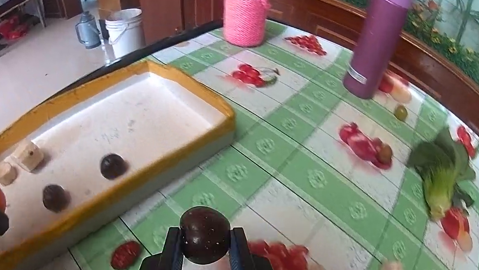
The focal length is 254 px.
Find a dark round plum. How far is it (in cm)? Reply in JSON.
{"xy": [205, 240], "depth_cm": 11.1}
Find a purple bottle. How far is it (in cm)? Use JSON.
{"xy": [376, 39], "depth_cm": 26.7}
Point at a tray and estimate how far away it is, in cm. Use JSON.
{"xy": [225, 117], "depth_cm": 24.0}
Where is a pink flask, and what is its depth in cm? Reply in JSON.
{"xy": [245, 6], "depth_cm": 35.7}
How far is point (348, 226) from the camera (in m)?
0.218
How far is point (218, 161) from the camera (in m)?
0.266
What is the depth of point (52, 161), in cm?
26.8
